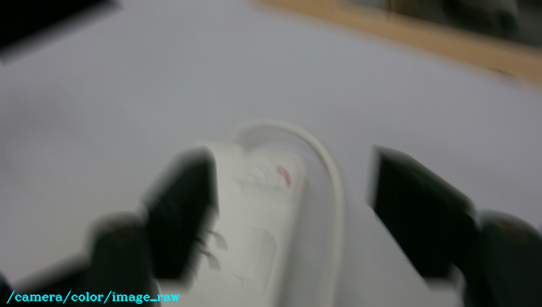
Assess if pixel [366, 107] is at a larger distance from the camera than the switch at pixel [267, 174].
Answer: yes
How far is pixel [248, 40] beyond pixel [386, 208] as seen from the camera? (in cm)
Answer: 26.2
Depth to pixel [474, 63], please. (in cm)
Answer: 31.2
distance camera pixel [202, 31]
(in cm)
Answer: 38.4
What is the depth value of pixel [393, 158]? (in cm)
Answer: 9.4
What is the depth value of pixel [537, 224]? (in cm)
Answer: 18.1
